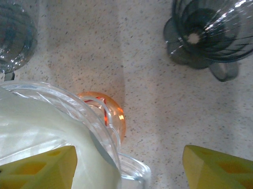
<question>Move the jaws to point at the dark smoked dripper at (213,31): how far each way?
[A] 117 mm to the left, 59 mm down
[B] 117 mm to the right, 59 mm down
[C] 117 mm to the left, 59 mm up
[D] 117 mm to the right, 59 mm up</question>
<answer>D</answer>
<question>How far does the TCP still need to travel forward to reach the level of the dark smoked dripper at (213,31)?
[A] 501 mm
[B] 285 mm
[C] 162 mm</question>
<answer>C</answer>
